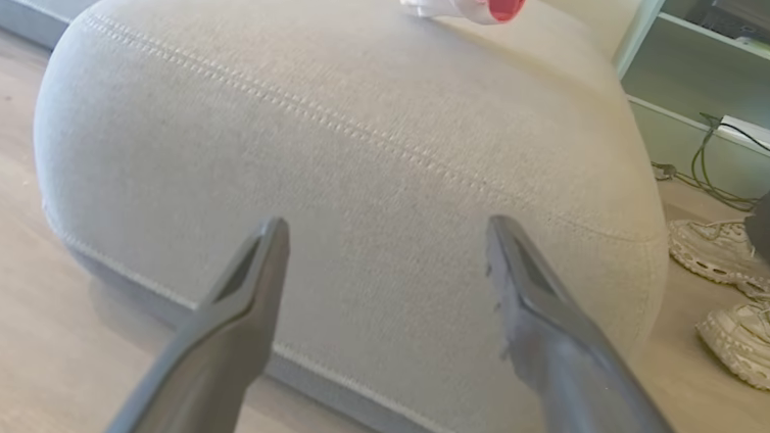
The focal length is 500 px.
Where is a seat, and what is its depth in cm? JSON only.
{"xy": [365, 154], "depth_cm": 37.0}
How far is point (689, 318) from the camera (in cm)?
92.0
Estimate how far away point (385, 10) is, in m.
0.54
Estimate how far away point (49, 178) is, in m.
0.46
